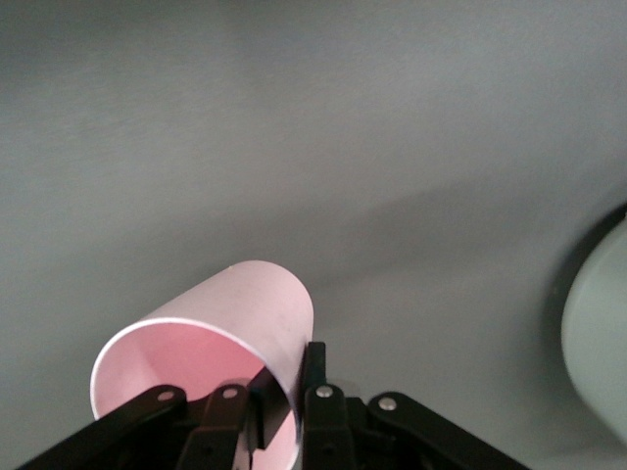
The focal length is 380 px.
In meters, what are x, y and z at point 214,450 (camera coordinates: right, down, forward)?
(-0.023, 0.049, 0.085)

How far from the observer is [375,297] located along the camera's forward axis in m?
0.335

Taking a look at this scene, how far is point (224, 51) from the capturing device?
0.889 feet

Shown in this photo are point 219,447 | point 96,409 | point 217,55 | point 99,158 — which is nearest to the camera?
point 219,447

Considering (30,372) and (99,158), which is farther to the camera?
(30,372)

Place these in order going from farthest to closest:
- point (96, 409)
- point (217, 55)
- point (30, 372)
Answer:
point (30, 372), point (217, 55), point (96, 409)

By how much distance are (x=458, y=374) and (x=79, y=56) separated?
0.415 m

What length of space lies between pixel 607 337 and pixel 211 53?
0.356 metres

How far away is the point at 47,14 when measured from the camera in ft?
0.859

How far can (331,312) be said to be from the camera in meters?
0.339

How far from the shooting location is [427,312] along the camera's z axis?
1.119 feet

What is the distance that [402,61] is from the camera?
275mm

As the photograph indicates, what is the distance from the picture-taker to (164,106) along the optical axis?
28.2cm

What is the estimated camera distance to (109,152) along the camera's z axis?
29.2cm

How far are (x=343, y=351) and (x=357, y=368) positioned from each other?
0.080 ft

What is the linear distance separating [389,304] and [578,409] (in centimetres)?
23.5

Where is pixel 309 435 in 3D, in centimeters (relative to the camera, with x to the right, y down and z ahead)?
(-0.2, 4.8, 9.1)

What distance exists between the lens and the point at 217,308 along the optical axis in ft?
0.437

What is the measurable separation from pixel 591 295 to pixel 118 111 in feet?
1.281

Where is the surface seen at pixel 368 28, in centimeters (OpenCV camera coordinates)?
(3.7, -14.8, 26.8)

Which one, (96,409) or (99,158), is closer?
(96,409)

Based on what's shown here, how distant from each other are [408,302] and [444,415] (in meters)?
0.138

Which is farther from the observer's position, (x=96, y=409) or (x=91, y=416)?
(x=91, y=416)
